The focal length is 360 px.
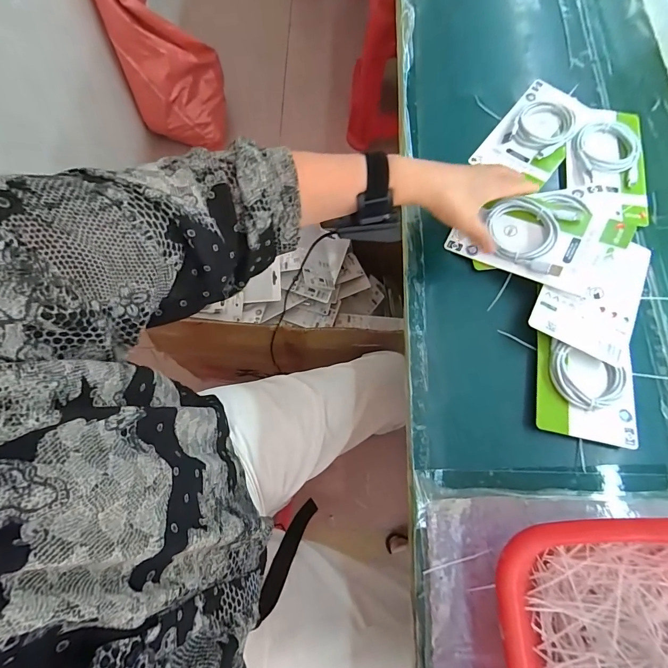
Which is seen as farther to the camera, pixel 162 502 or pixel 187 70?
pixel 187 70

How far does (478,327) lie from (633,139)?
13.93 inches

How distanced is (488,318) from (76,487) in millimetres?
401

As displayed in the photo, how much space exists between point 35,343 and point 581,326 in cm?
47.1

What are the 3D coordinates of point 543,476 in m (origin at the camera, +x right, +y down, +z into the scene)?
(0.212, 0.144, 0.370)

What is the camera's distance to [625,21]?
1.929 ft

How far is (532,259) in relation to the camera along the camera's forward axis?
0.415 meters

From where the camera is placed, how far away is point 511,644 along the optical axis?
0.277 metres

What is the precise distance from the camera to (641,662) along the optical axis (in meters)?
0.268

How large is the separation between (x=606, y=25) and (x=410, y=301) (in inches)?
23.82

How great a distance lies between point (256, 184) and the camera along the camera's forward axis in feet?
1.028

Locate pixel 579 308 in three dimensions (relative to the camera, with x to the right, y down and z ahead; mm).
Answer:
(274, -28, 405)

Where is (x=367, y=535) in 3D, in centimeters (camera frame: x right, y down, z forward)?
(9.1, 54.4, 98.3)

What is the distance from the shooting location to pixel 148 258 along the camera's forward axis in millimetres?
256

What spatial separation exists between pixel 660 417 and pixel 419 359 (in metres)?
0.264

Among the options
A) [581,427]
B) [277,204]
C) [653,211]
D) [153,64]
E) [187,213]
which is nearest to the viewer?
[187,213]

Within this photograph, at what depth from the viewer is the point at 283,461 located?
530mm

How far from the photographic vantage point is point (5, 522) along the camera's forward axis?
0.150m

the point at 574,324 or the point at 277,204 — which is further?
the point at 574,324

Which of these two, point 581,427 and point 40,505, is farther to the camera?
point 581,427

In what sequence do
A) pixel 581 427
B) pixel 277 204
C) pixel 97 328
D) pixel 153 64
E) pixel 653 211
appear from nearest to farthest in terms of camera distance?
1. pixel 97 328
2. pixel 277 204
3. pixel 581 427
4. pixel 653 211
5. pixel 153 64

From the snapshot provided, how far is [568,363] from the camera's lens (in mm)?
392

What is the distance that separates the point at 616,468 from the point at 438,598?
225 mm
